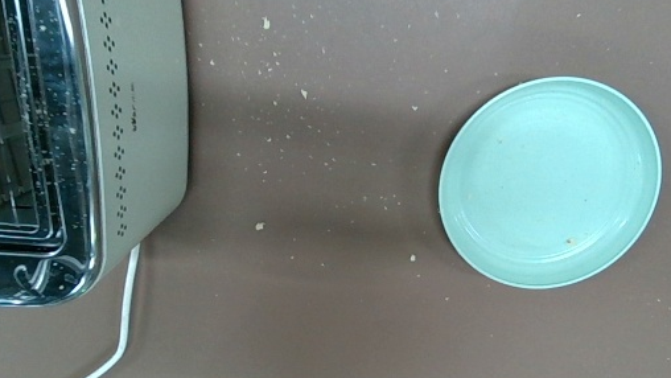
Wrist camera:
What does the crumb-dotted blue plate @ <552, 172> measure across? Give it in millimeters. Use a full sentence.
The width of the crumb-dotted blue plate @ <552, 172> is 202mm.
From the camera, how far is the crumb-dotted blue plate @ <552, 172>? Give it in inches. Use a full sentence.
The camera is separated from the crumb-dotted blue plate @ <552, 172> by 18.6in.
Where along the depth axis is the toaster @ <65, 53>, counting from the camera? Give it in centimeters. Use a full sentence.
The distance between the lens and the toaster @ <65, 53> is 26.5cm.
